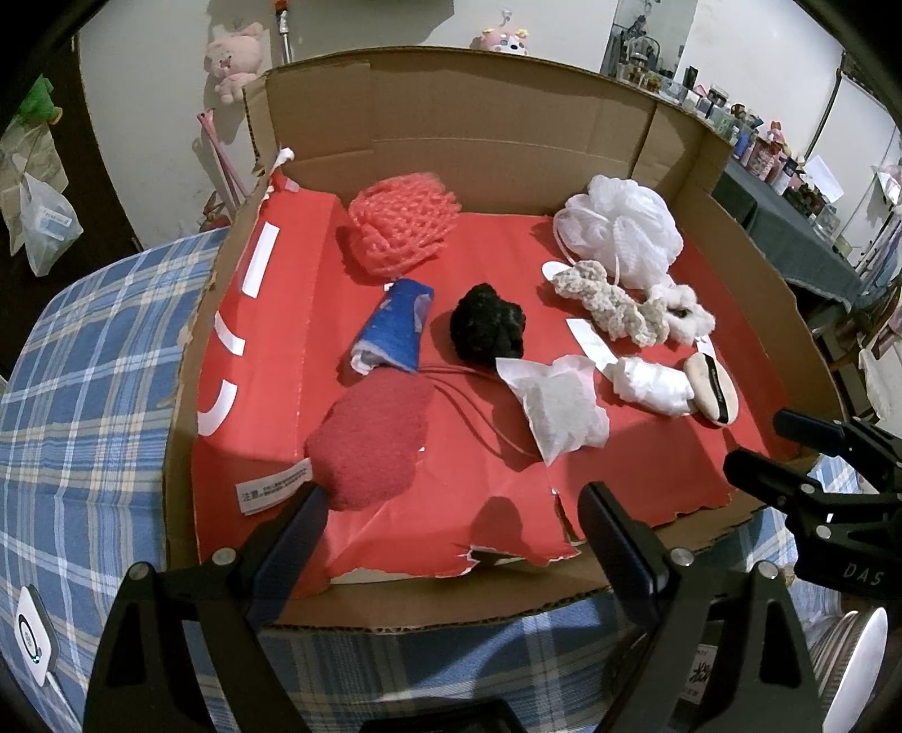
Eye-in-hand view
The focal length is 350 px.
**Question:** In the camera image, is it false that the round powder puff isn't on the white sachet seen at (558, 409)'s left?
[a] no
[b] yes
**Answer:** a

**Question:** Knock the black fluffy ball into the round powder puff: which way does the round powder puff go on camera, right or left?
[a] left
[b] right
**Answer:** b

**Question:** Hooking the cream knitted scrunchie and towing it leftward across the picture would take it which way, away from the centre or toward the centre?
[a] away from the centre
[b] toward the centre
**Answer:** b

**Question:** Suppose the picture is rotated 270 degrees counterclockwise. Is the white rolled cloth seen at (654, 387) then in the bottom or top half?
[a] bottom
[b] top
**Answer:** a

